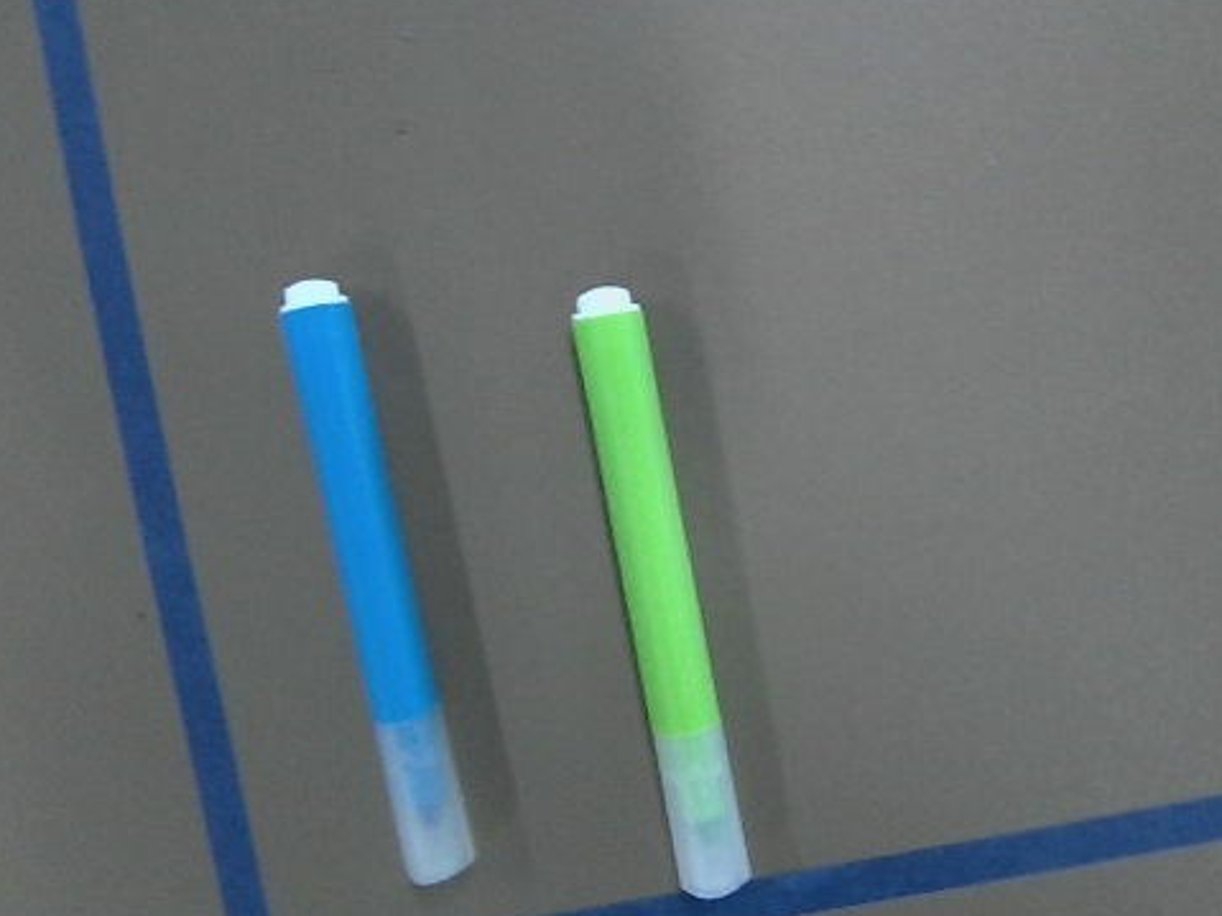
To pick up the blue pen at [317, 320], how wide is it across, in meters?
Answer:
0.014 meters, roughly.
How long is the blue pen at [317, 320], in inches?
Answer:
5.3 inches or so.
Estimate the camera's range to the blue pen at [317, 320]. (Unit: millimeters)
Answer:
Close to 256 millimeters.
